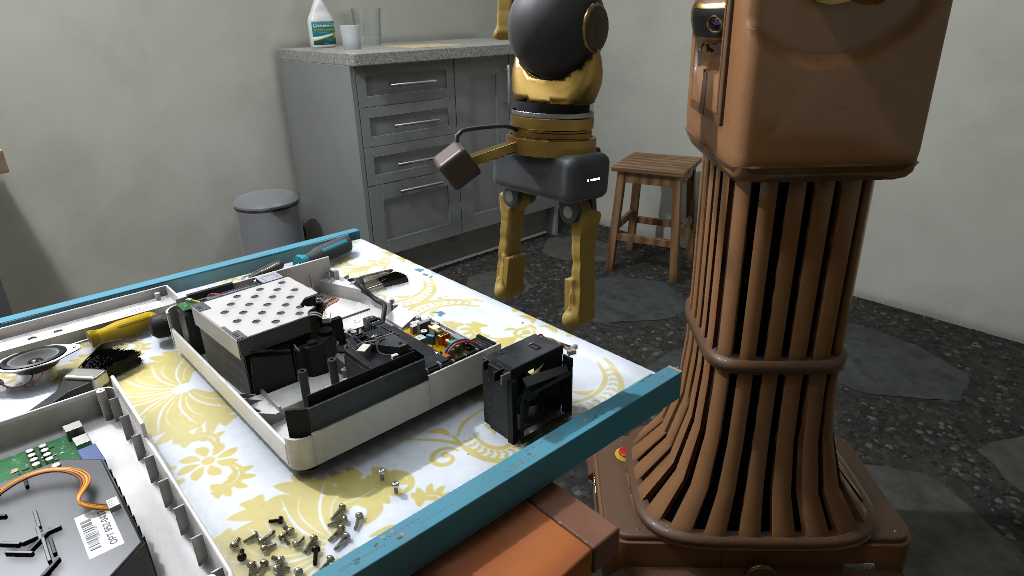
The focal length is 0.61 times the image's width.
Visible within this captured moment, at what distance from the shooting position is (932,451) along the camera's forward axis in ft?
5.243

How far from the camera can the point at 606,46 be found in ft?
9.791

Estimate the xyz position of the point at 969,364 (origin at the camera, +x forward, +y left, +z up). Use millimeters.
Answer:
(1973, -1418, -237)

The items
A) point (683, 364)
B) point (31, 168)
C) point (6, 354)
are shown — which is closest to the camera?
point (6, 354)

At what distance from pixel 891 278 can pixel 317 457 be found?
94.76 inches

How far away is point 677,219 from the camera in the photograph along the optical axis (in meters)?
2.524

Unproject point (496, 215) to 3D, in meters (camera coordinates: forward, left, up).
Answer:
(2.870, 0.070, 0.327)

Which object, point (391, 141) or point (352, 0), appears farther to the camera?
point (352, 0)

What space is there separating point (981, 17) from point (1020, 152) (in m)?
0.428

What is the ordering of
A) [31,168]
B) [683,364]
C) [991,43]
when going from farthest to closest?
1. [31,168]
2. [991,43]
3. [683,364]

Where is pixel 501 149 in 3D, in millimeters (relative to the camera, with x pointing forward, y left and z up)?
(470, 8, 102)

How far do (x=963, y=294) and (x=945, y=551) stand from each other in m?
1.210

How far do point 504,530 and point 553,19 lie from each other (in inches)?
14.25

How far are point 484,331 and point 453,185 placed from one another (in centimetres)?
29.6

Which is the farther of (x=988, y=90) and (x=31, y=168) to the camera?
(x=31, y=168)

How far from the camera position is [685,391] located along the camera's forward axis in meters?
1.159

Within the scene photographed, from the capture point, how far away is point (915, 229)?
2232mm

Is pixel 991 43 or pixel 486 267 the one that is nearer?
pixel 991 43

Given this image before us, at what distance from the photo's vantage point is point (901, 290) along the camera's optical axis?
232.3 cm

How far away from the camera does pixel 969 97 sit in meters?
2.011

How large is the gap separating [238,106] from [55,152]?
650 millimetres

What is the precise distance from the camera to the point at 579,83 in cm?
45.4

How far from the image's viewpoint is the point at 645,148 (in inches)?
117.45
